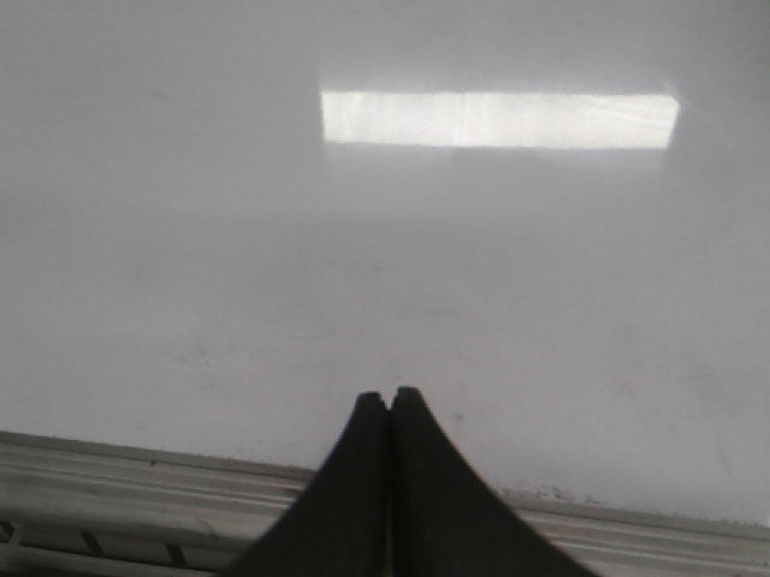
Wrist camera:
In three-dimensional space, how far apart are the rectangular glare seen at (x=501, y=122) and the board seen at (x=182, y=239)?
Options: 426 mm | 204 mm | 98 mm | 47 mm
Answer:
98 mm
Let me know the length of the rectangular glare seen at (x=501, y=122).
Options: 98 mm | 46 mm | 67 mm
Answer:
98 mm
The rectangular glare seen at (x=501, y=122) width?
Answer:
16 mm
